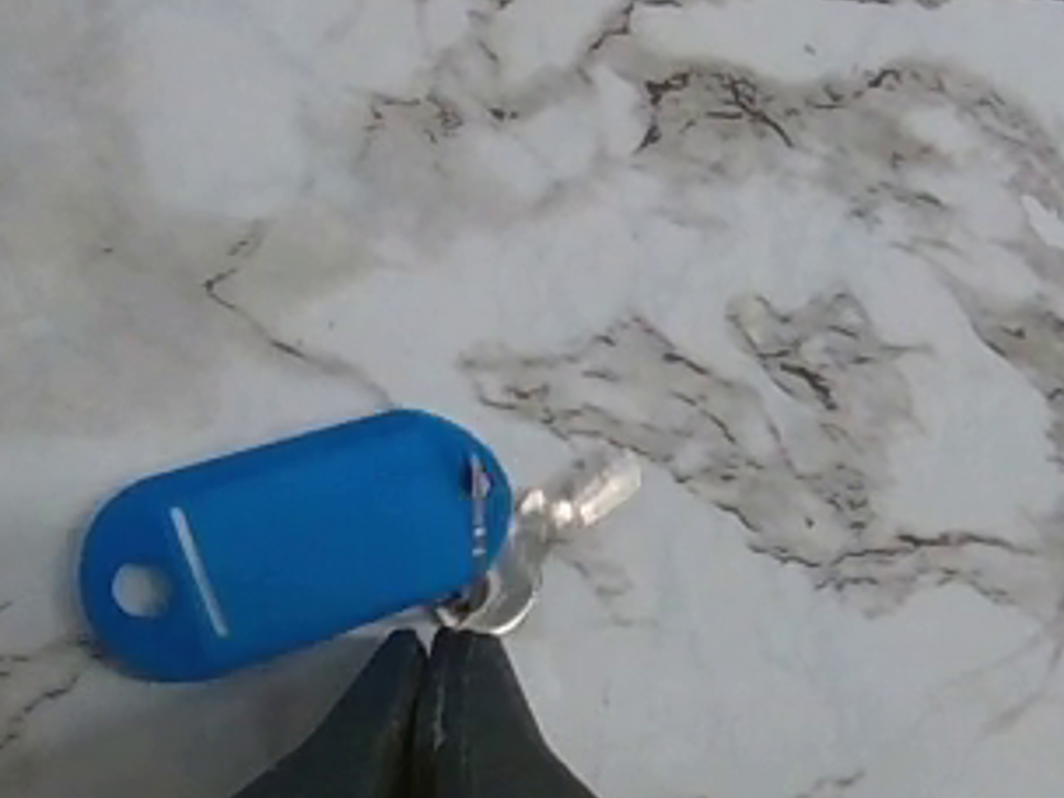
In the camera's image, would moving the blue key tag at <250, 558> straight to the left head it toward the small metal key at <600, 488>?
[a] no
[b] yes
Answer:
[a] no
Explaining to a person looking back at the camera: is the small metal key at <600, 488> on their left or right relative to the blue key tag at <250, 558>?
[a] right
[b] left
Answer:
[b] left
